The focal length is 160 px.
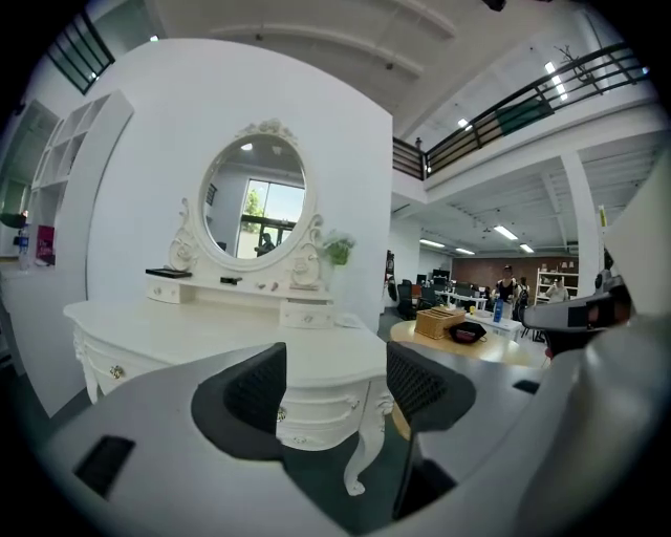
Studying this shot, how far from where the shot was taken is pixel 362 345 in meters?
0.392

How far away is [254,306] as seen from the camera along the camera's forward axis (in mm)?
563

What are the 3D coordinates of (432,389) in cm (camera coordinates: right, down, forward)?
(3.8, 4.9, 4.9)

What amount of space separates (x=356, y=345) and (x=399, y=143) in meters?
3.661

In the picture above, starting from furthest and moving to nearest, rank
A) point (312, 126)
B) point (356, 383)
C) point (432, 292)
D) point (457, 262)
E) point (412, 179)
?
point (457, 262) → point (432, 292) → point (412, 179) → point (312, 126) → point (356, 383)

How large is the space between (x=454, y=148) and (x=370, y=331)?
11.601 feet

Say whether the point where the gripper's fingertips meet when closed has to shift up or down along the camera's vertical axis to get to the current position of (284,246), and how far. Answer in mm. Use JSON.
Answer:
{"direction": "up", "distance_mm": 135}

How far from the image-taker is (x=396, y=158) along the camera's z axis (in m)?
2.556

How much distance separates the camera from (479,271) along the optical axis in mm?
4168

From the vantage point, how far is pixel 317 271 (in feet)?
2.164

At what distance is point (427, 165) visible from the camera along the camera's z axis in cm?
273.5

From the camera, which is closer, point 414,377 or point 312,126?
point 414,377

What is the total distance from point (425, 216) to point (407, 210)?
591mm

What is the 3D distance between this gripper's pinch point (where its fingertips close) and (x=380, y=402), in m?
0.271

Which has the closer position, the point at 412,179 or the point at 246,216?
the point at 246,216

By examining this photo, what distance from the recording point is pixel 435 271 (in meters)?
4.354

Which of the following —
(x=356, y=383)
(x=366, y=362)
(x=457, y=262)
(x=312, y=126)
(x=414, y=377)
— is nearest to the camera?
(x=414, y=377)

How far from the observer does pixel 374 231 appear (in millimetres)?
775

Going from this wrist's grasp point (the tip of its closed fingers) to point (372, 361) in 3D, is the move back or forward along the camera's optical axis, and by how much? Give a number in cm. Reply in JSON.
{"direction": "forward", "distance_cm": 20.5}

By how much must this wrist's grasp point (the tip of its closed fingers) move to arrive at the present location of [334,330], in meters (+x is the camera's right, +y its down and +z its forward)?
(-0.018, 0.145, 0.363)

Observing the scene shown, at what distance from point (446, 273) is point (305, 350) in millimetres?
5419

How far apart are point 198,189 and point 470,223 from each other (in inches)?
194.41

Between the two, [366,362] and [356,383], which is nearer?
[356,383]

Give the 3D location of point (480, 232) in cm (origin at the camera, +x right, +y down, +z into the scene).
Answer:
(405.9, -100.0, 356.4)

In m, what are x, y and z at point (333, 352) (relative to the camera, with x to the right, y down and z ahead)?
(-0.010, 0.197, 0.339)

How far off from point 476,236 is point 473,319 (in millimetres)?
3680

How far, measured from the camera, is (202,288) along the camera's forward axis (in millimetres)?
522
